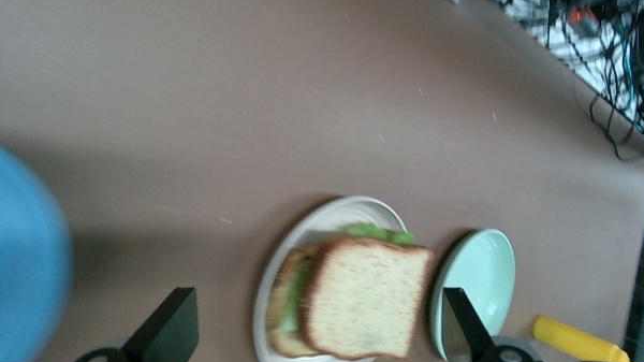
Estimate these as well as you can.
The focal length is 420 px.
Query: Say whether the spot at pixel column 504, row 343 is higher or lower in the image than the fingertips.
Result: In the image, the spot at pixel column 504, row 343 appears lower than the fingertips.
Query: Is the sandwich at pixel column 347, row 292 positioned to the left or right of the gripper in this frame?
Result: Relative to my fingers, the sandwich at pixel column 347, row 292 is on my right.
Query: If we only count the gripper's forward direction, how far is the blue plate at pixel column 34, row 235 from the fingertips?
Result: Measured along the approach axis, the fingertips are short of the blue plate at pixel column 34, row 235 by 88 millimeters.
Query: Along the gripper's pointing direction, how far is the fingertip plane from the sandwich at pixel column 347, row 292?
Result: The remaining forward travel before the fingers are even with the sandwich at pixel column 347, row 292 is 201 millimeters.
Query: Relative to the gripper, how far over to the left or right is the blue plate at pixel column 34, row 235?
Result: The lateral move that lines the hand up with the blue plate at pixel column 34, row 235 is 182 millimeters left.
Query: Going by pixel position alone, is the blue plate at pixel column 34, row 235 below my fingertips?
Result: No.
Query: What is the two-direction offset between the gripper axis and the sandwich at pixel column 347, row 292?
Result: The alignment correction needed for the sandwich at pixel column 347, row 292 in gripper coordinates is 10 millimeters right and 93 millimeters down.
